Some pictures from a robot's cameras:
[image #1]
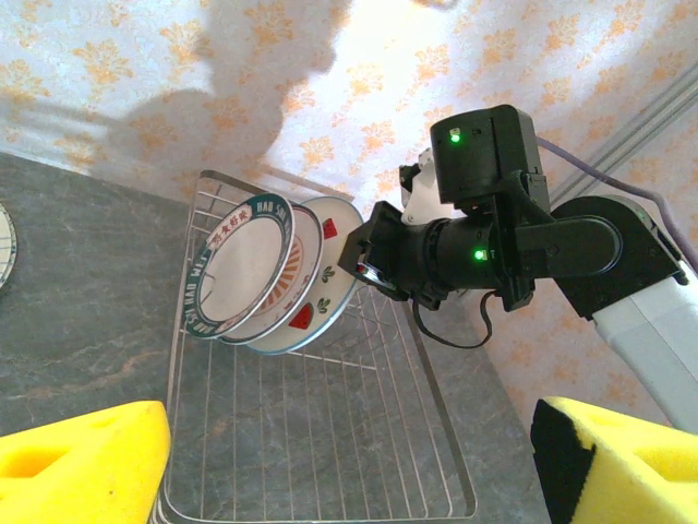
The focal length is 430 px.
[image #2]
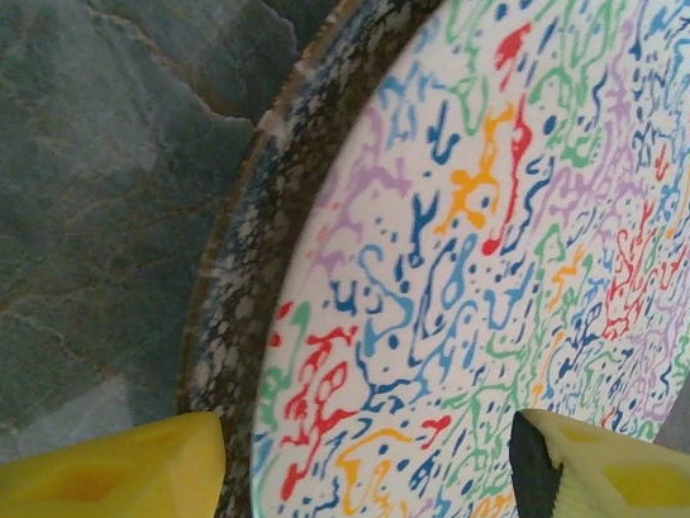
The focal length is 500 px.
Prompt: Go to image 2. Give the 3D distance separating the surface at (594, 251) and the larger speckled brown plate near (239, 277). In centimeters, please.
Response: 13.3

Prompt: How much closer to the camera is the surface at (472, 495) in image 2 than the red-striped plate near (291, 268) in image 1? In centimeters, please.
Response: 28.5

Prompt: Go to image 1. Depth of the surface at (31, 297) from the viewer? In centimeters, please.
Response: 42.5

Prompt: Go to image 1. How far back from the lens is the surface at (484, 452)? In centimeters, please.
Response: 65.3

